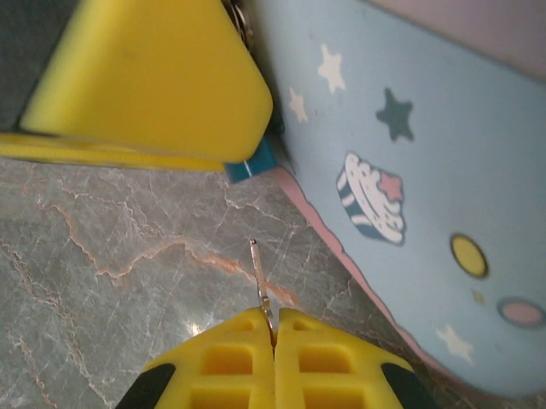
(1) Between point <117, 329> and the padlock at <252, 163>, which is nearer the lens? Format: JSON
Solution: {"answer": "padlock at <252, 163>"}
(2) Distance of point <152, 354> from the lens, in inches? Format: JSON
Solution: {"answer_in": 6.1}
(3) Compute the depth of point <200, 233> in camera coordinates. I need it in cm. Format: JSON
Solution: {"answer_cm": 17.1}
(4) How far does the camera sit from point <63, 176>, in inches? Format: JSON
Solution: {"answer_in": 9.5}
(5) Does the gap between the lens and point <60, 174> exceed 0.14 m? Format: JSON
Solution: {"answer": true}
